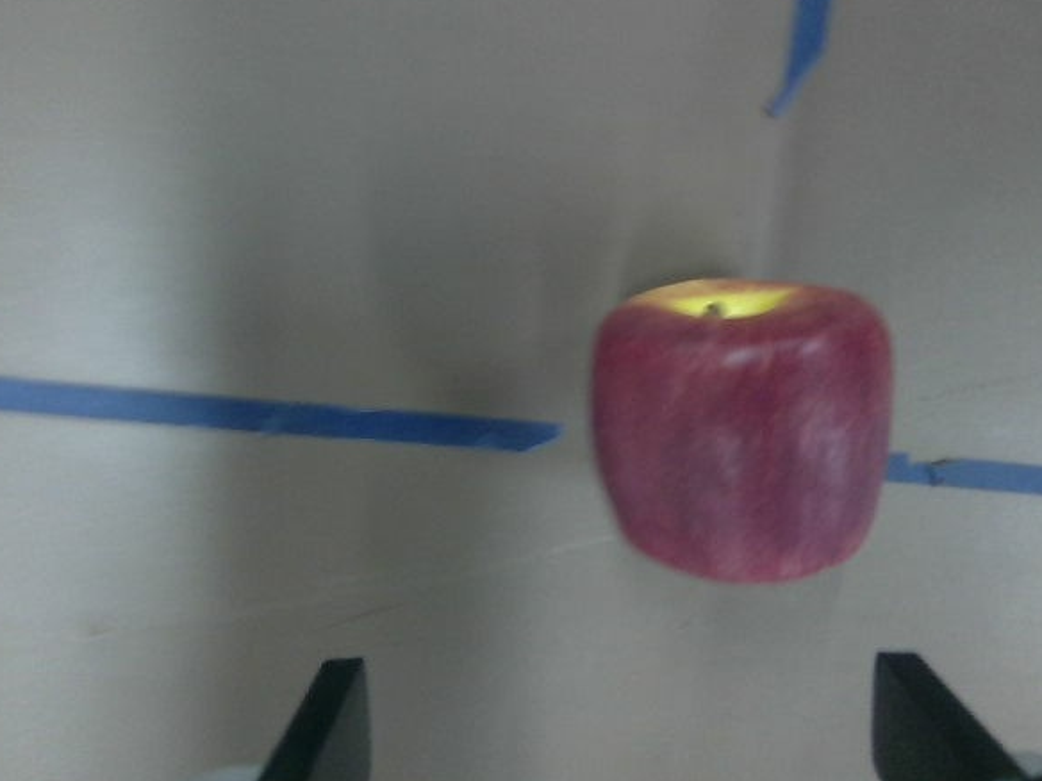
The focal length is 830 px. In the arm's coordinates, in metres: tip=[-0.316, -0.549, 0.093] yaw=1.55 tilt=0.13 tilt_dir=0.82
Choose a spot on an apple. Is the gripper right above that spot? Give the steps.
Apple: pixel (743, 391)
Spot straight below the gripper: (563, 502)
Gap right in the image: about 0.034 m
Gap up in the image: about 0.048 m
Image right, in the arm's axes = (cos(yaw), sin(yaw)) = (cos(1.55), sin(1.55)) = (0.021, 1.000)
Image up, in the arm's axes = (-sin(yaw), cos(yaw)) = (-1.000, 0.021)
Move = gap right * image right + gap up * image up = 0.034 * (0.021, 1.000) + 0.048 * (-1.000, 0.021) = (-0.047, 0.035) m
Target = tip + move = (-0.316, -0.549) + (-0.047, 0.035) = (-0.363, -0.514) m
Length of the move = sqrt((-0.047)^2 + 0.035^2) = 0.059 m
Lined up (within 0.02 m)? 0.059 >= 0.02, so no
